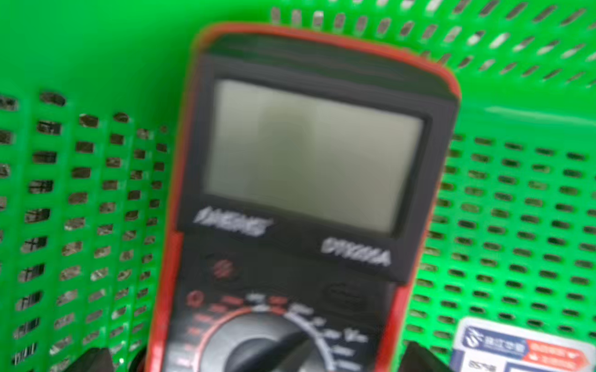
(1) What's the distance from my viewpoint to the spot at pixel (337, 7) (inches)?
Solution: That's 4.0 inches.
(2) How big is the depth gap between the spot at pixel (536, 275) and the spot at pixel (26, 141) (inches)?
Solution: My estimate is 2.7 inches.
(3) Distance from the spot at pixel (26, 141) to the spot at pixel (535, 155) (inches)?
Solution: Best guess: 7.1 inches.
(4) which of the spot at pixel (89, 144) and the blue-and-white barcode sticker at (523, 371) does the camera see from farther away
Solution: That would be the blue-and-white barcode sticker at (523, 371).
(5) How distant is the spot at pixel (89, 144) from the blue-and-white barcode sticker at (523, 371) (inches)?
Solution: Just about 7.5 inches.
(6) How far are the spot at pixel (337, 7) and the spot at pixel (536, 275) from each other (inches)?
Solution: roughly 5.0 inches
